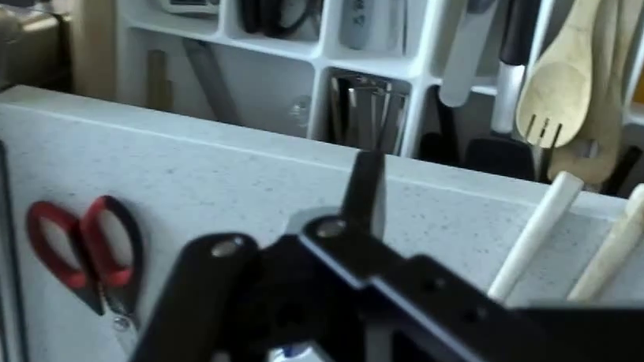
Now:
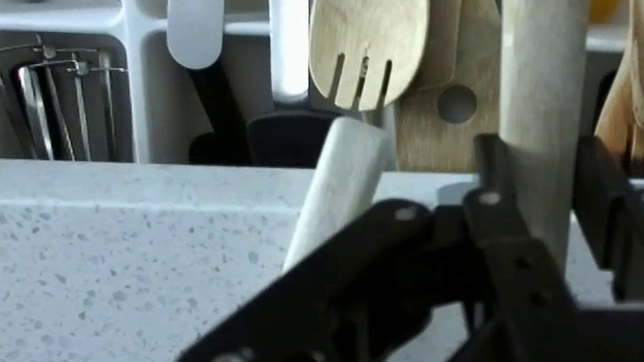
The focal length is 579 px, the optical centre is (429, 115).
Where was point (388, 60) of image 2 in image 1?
[560, 123]
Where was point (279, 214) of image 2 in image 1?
[524, 204]
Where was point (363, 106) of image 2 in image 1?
[543, 145]
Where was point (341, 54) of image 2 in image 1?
[534, 114]
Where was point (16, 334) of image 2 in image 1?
[395, 235]
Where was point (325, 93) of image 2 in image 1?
[523, 134]
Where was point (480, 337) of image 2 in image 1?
on the gripper
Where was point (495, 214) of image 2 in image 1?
on the gripper
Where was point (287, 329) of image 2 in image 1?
on the gripper
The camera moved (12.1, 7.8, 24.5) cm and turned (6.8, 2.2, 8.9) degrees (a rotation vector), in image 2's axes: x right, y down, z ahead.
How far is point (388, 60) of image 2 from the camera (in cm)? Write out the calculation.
In image 1: (560, 123)
Lens distortion: small
Without the rotation = (560, 123) rotated by (-6.8, -2.2, -8.9) degrees = (543, 173)
Parallax in x = 543 - 388 = 155 px
Pixels from centre = 543 - 429 = 114 px
Depth = (focal length × move right - pixels from centre × move ahead) / parallax = (579 × 12.1 - 114 × 24.5) / 155 = (7005.9 - 2793) / 155 = 4212.9 / 155 = 27.2 cm
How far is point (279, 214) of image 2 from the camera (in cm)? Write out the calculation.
In image 1: (524, 204)
Lens distortion: small
Without the rotation = (524, 204) rotated by (-6.8, -2.2, -8.9) degrees = (522, 260)
Parallax in x = 522 - 279 = 243 px
Pixels from centre = 522 - 429 = 93 px
Depth = (focal length × move right - pixels from centre × move ahead) / parallax = (579 × 12.1 - 93 × 24.5) / 243 = (7005.9 - 2278.5) / 243 = 4727.4 / 243 = 19.5 cm
